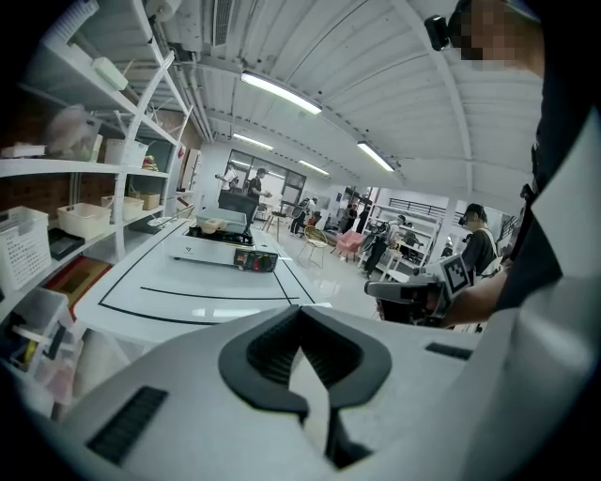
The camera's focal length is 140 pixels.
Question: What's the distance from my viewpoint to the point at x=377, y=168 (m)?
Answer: 3.64 meters

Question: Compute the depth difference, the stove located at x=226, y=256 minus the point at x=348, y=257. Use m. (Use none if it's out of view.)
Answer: -3.64 meters

